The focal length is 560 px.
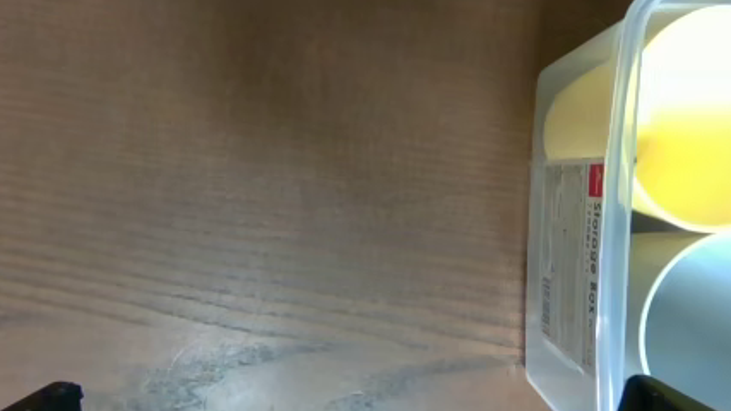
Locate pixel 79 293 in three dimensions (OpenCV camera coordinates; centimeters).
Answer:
(-13.6, 4.2, 25.7)

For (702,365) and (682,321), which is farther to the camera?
(682,321)

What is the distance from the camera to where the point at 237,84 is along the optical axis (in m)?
0.261

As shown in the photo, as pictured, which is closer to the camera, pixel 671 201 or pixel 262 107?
pixel 671 201

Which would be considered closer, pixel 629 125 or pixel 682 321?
pixel 629 125

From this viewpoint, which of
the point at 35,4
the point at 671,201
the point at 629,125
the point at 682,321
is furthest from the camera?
the point at 682,321

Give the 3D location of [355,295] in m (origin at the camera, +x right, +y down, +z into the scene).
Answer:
(-0.005, 0.044, 0.275)

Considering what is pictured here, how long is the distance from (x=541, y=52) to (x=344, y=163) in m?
0.112

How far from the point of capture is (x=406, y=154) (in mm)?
274

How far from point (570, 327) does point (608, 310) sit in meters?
0.041

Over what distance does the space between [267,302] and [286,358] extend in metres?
0.030

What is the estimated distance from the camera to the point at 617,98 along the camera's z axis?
18.2 cm

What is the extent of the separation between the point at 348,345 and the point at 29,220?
0.163 meters

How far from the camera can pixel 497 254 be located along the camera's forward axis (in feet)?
0.929

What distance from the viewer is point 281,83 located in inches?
10.37

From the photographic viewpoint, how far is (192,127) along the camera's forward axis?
0.259 metres

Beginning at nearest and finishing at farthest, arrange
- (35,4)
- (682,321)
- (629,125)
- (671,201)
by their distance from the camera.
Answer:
(629,125) < (671,201) < (35,4) < (682,321)

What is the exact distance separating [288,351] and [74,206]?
123 millimetres

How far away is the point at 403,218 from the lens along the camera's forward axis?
0.904ft

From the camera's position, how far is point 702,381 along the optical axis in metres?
0.236

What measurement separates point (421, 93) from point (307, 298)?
4.51 inches

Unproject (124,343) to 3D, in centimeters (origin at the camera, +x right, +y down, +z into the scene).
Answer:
(-11.6, 6.6, 26.1)

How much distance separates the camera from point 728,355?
0.239 meters
